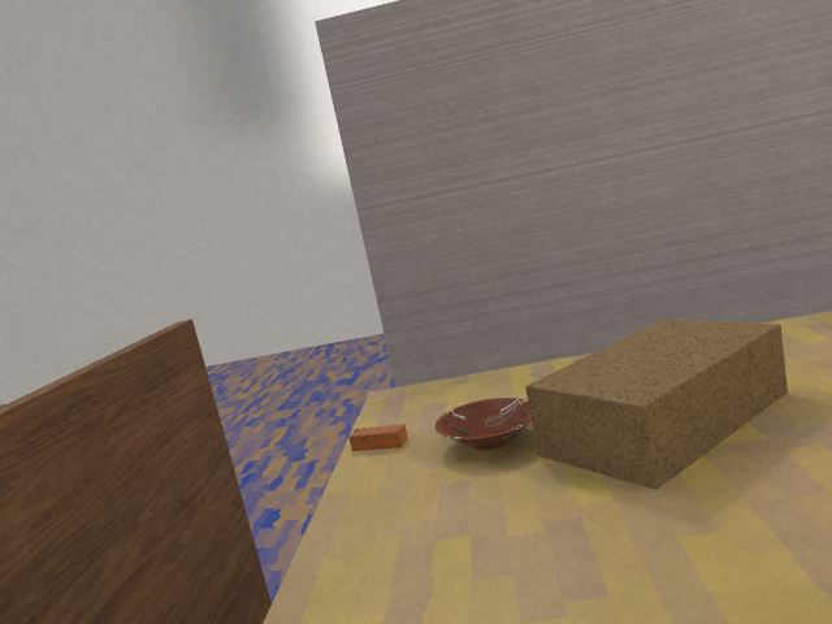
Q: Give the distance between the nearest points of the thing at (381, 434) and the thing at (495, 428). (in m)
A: Approx. 0.04 metres.
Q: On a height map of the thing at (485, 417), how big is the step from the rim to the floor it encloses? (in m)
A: Approx. 0.02 metres.
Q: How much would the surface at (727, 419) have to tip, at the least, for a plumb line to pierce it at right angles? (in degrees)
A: Approx. 90 degrees.
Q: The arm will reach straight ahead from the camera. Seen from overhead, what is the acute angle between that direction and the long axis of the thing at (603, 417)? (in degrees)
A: Approx. 56 degrees.
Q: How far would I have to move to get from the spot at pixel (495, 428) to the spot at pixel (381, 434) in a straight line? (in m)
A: Approx. 0.11 metres.
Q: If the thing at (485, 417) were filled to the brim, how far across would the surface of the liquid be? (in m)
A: Approx. 0.09 metres.
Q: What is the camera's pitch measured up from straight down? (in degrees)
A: Approx. 80 degrees.
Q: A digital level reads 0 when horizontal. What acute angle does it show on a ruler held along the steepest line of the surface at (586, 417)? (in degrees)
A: Approx. 90 degrees.
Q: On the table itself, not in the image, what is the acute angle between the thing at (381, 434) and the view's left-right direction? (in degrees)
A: Approx. 17 degrees.
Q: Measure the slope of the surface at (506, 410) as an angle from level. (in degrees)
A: Approx. 39 degrees.
